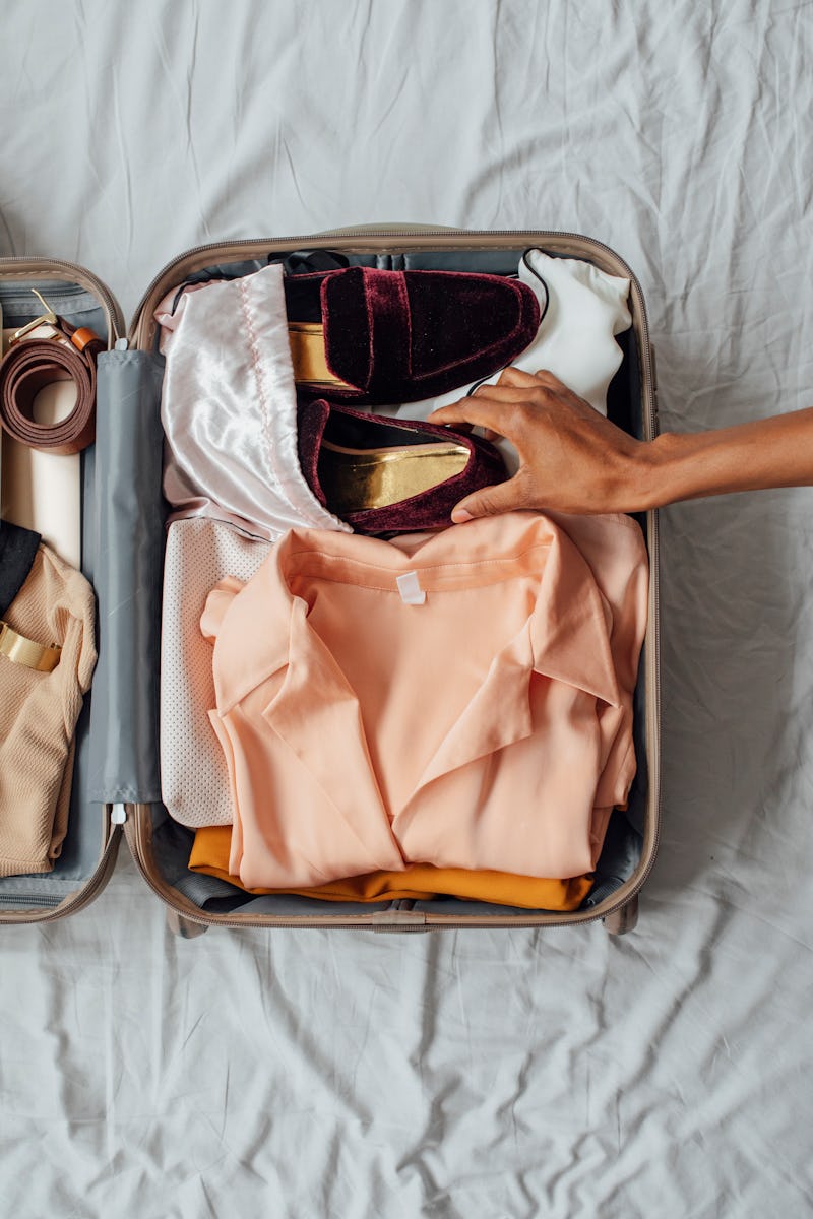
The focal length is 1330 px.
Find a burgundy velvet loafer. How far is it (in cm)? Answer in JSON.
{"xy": [403, 330], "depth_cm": 98.0}
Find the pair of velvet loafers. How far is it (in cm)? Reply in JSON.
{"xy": [397, 367], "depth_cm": 98.9}
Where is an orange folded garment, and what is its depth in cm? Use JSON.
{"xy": [404, 880], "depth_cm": 100.0}
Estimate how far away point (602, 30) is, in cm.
117.0
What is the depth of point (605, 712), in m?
0.994
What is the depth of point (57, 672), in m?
1.011
